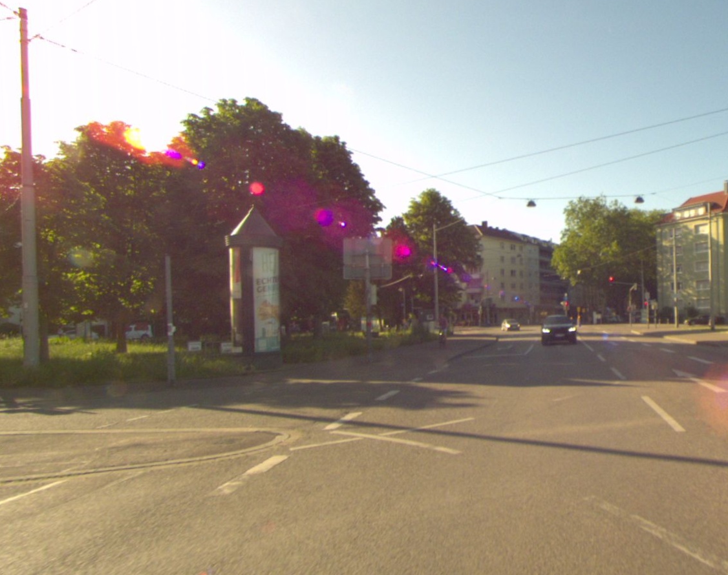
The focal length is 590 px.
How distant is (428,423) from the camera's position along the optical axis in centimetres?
926

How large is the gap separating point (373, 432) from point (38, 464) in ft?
13.3

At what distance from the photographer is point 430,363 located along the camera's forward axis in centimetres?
2317

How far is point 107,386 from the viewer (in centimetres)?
1881

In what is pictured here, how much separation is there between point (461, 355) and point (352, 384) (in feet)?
34.9

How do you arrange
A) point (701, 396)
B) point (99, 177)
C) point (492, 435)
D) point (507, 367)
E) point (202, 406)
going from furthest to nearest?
point (99, 177)
point (507, 367)
point (202, 406)
point (701, 396)
point (492, 435)

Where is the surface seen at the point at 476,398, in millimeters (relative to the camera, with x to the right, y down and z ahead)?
(2264, 2217, 11584)

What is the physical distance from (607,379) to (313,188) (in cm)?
2239

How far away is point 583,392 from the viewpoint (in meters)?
11.4

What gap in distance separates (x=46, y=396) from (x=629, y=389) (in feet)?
48.1

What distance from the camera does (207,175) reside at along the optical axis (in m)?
30.6

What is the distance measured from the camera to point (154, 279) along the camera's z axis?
38214 mm

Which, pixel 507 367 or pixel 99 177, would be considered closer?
pixel 507 367

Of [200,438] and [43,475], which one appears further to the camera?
[200,438]

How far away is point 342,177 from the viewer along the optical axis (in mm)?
37328

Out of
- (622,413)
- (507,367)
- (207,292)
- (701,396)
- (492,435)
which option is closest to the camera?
(492,435)

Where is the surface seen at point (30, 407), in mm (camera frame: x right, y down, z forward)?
(-7158, 2814, 16481)

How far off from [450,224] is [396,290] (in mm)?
8782

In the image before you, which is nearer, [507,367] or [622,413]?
[622,413]

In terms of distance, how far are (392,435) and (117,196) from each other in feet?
99.9

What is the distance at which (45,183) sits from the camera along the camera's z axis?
85.7ft

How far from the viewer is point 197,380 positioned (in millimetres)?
19162

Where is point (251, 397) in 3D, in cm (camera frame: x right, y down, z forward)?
(-235, 257, 1508)
